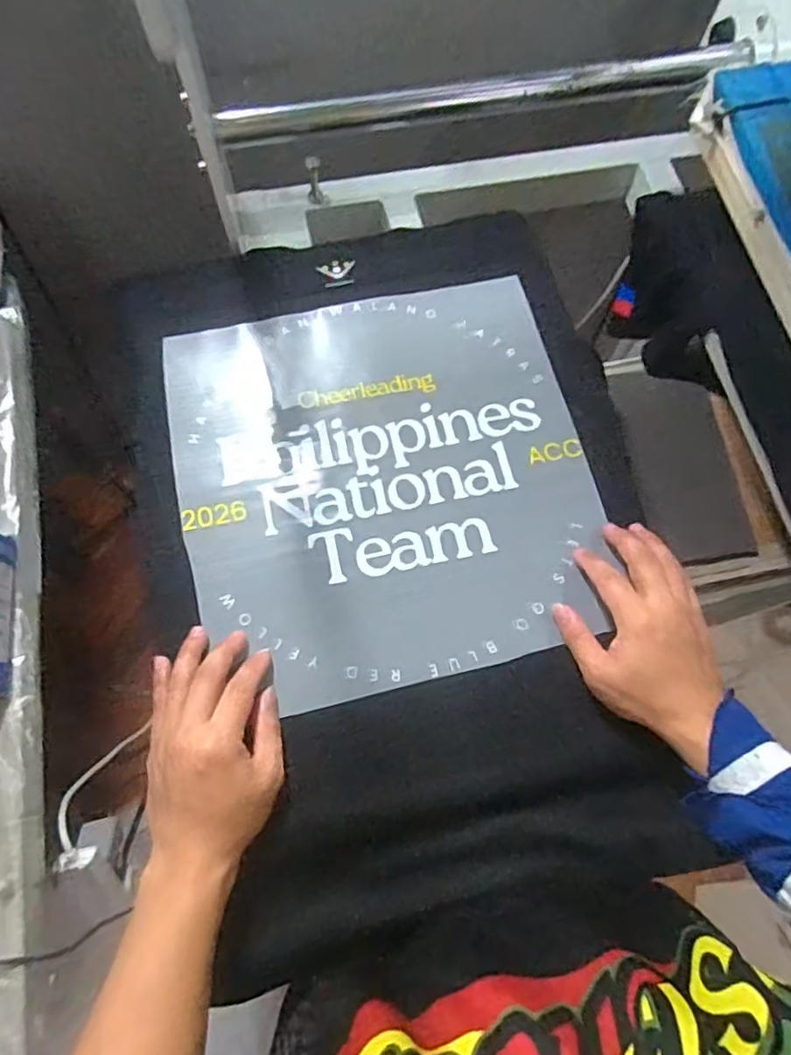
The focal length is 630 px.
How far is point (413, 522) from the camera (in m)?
0.537
